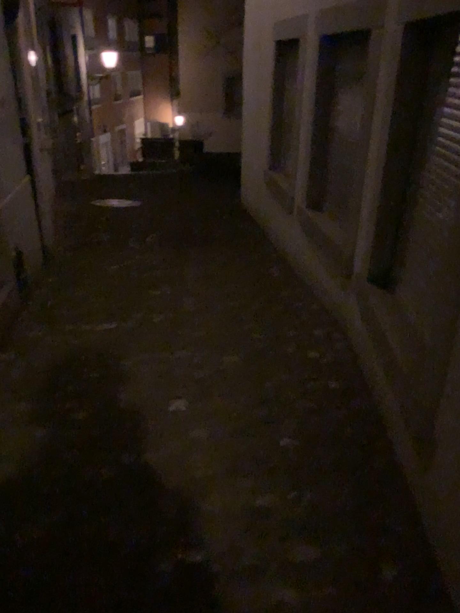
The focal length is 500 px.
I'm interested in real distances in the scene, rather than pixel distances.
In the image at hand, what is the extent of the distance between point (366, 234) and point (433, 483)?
128cm

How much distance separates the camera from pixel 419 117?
2.11 m

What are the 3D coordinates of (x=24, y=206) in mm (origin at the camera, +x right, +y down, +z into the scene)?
(-1458, -668, 3559)

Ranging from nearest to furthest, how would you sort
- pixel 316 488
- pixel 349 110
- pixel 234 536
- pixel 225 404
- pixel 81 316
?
pixel 234 536 → pixel 316 488 → pixel 225 404 → pixel 349 110 → pixel 81 316

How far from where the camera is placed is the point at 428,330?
1.92 metres

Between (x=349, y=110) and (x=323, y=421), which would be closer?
(x=323, y=421)

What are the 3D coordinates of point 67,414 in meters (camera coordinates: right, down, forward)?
(-0.74, 0.52, 2.28)

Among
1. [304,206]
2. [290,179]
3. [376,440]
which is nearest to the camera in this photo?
[376,440]

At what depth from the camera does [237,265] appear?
4.44 meters

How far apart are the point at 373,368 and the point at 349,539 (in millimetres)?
879

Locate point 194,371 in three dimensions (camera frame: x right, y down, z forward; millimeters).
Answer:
(-187, 381, 2672)

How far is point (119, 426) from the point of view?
2.20m

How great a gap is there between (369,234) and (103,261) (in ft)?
8.88

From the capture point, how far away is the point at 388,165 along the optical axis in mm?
2344

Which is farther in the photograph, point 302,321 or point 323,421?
point 302,321

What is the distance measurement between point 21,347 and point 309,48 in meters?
2.77

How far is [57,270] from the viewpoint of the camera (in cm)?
417

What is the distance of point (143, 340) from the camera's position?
3.03 metres

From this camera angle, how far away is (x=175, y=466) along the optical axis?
1.97 metres

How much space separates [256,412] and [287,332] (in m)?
0.91

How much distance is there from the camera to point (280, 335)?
3100mm

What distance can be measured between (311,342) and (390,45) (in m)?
1.60

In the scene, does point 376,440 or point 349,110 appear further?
point 349,110
